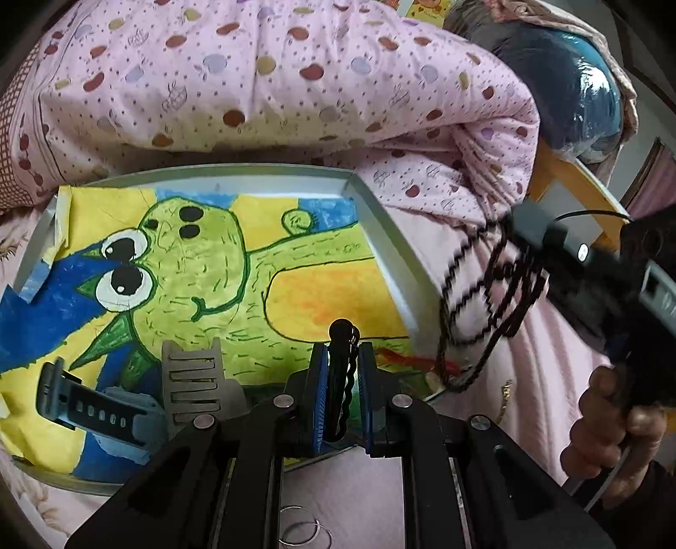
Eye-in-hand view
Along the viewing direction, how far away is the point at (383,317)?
about 21.7 cm
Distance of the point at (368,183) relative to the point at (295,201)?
about 11.0 cm
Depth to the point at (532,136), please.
about 24.6 cm
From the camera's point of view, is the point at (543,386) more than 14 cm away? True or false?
true
